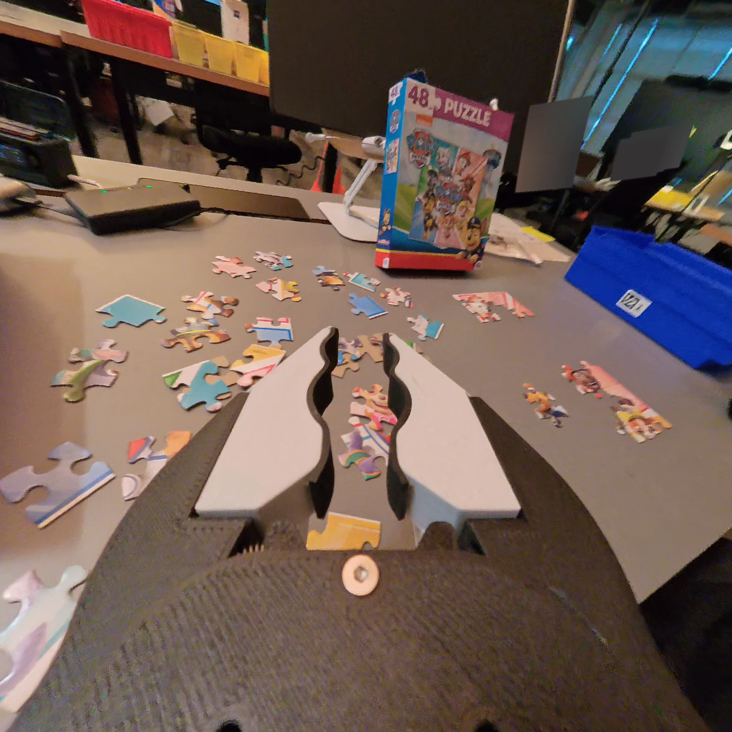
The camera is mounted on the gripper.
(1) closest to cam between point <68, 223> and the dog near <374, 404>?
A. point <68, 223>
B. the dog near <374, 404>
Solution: B. the dog near <374, 404>
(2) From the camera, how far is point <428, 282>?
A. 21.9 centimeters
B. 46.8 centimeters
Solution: B. 46.8 centimeters
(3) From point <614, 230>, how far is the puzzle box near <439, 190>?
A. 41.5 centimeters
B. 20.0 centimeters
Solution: A. 41.5 centimeters
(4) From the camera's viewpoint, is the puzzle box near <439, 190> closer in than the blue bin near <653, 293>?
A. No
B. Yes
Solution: B. Yes
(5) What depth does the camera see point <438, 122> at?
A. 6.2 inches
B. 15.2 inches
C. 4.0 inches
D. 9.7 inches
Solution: B. 15.2 inches
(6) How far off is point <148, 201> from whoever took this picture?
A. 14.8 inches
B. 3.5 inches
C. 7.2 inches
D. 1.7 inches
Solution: A. 14.8 inches
